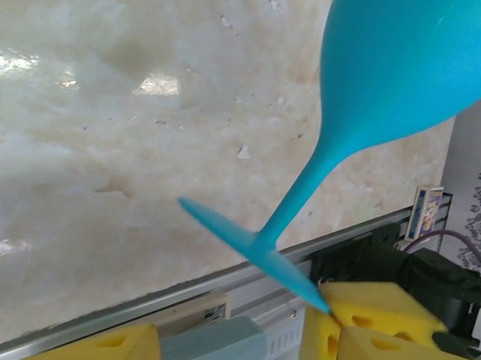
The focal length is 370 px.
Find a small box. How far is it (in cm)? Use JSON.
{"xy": [427, 200], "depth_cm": 55.8}
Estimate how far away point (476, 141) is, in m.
0.64
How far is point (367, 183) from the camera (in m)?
0.45
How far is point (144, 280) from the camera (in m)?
0.27
